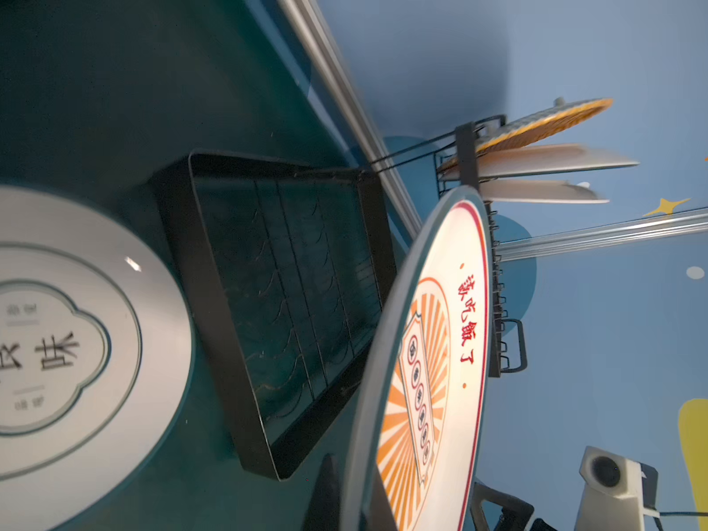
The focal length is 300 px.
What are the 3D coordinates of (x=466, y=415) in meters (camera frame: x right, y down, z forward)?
(0.077, 0.097, 0.199)

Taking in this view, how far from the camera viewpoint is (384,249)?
0.60 m

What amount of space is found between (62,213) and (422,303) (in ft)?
0.77

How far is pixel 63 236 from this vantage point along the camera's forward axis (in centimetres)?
19.5

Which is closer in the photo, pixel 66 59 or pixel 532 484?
pixel 66 59

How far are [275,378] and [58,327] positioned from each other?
8.43 inches

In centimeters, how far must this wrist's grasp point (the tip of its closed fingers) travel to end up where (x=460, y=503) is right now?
14.1

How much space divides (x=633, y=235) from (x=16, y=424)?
99.0cm

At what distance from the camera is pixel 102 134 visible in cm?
23.7

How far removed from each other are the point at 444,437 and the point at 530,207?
0.67 m

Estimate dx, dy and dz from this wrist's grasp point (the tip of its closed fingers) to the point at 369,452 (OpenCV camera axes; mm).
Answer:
(7, -19, -23)

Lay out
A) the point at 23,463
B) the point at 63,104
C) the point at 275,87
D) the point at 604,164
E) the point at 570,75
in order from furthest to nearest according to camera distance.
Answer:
the point at 570,75 > the point at 275,87 > the point at 604,164 > the point at 63,104 > the point at 23,463

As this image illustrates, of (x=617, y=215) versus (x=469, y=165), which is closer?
(x=469, y=165)

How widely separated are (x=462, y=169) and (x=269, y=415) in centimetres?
33.3

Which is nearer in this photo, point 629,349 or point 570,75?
point 570,75

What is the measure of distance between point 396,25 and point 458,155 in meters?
0.23

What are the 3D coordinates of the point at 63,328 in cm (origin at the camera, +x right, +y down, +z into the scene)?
(-19.7, 4.0, 19.2)

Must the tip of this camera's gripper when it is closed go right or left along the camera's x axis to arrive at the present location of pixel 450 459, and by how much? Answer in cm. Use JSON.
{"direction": "right", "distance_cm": 6.6}

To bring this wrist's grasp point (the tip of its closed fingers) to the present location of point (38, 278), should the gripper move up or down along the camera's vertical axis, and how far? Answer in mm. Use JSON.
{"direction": "up", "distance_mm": 52}

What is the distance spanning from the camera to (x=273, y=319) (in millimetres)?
365

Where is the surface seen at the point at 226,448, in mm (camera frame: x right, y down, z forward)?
(-131, 176, 286)

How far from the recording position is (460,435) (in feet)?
0.63

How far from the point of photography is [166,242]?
26.6cm

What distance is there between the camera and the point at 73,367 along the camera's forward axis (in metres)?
0.19

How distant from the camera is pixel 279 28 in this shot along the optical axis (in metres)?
0.43

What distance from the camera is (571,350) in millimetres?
654

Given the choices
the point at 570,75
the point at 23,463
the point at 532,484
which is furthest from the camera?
the point at 532,484
